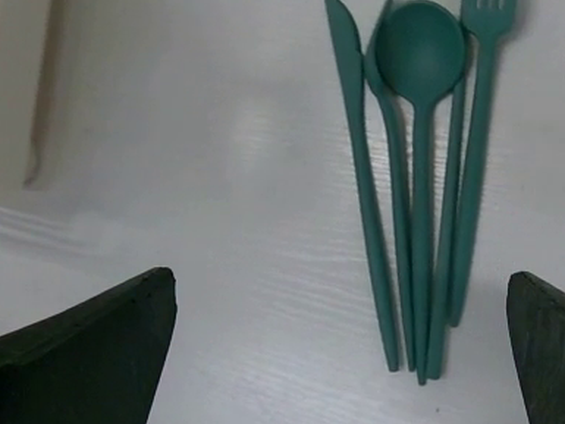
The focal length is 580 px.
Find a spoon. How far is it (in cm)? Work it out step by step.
Location: (421, 38)
Edge pixels: (421, 0), (421, 383)
Apparent size = 383 − 0 = 383 px
True size ≈ 17.6 cm
Depth = focal length × true size ÷ apparent size = 580 × 17.6 ÷ 383 = 26.7 cm
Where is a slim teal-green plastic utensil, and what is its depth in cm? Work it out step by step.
Location: (342, 27)
Edge pixels: (338, 0), (399, 369)
Apparent size = √((399 − 338)² + (369 − 0)²) = 374 px
True size ≈ 18.3 cm
Depth = focal length × true size ÷ apparent size = 580 × 18.3 ÷ 374 = 28.4 cm
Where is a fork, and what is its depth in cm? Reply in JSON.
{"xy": [489, 8], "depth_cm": 25.3}
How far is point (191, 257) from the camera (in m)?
0.316
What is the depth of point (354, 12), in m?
0.284
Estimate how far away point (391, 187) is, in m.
0.275
